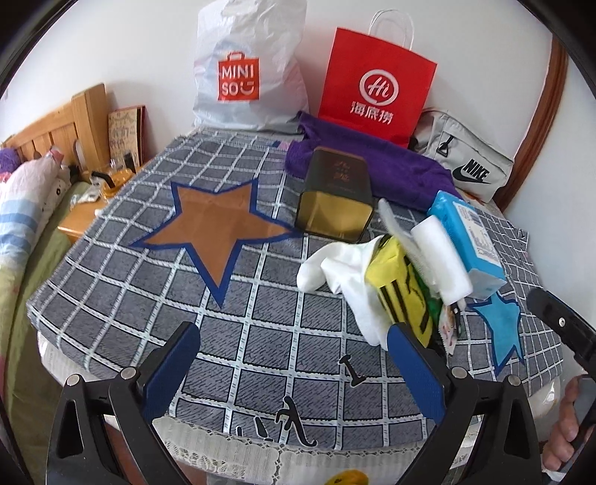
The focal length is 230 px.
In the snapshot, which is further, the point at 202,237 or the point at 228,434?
the point at 202,237

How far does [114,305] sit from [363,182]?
0.978ft

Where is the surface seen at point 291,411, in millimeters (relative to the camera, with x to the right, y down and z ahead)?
(-2, 117, 148)

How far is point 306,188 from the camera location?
228mm

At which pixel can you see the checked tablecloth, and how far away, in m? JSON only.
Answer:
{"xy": [149, 284], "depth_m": 0.191}

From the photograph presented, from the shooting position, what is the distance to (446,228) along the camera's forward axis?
0.905ft

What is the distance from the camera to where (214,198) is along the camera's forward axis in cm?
27.9

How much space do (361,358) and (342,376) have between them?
2.6 cm

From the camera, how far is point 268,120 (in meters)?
0.40

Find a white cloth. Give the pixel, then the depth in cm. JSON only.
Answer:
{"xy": [343, 269], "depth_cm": 20.5}

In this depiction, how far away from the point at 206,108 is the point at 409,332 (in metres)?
0.52

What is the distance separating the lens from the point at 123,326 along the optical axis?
158 millimetres

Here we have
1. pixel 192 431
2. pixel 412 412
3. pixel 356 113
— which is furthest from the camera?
pixel 356 113

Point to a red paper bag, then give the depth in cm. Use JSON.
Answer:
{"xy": [376, 86], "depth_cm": 36.0}

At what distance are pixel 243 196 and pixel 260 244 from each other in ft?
0.28

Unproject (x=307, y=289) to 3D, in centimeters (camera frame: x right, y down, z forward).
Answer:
(1.2, 2.7, 20.9)

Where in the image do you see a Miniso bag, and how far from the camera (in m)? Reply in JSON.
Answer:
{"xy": [246, 71], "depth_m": 0.301}

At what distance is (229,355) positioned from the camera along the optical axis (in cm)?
17.0

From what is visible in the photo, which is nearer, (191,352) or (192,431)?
(191,352)

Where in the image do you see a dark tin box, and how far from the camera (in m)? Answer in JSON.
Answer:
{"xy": [337, 198], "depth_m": 0.226}

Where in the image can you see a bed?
(26, 209)

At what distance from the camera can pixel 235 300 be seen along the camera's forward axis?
0.658 ft

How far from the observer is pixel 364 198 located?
0.750ft
